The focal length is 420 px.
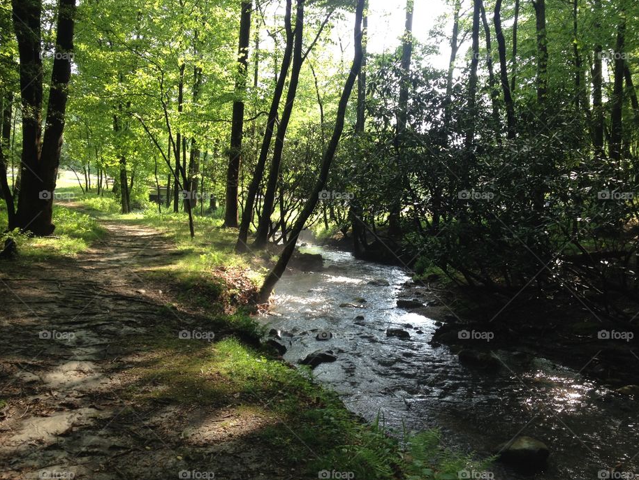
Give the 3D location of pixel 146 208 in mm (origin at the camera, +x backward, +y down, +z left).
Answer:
(-35698, -2673, 14707)

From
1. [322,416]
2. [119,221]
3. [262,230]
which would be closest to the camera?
[322,416]

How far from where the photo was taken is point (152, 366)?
19.7 ft

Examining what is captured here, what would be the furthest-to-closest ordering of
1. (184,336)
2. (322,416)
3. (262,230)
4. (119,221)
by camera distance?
(119,221)
(262,230)
(184,336)
(322,416)

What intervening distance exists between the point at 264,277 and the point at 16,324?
674 cm

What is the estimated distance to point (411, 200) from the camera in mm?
10408

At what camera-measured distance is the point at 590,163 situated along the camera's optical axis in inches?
326

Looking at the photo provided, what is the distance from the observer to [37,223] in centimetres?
1134

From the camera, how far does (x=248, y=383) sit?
234 inches

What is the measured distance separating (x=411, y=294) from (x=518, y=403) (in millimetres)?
7587

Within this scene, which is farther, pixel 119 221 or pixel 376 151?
pixel 119 221

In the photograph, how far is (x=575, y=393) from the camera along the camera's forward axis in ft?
24.3

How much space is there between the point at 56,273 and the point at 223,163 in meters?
11.1

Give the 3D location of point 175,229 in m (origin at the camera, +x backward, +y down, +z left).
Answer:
(-17.95, -0.45, 6.14)

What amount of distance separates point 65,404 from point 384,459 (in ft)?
11.6

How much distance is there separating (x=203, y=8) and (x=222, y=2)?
6.77 ft

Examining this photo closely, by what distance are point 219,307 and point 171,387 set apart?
4.12 metres

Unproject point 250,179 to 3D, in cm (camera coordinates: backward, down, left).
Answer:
(-1795, -260, 296)

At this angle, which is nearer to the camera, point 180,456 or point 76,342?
point 180,456

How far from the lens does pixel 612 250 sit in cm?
800

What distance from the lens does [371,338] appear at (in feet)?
33.1

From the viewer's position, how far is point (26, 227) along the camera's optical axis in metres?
11.0

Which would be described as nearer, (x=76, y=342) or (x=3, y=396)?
(x=3, y=396)
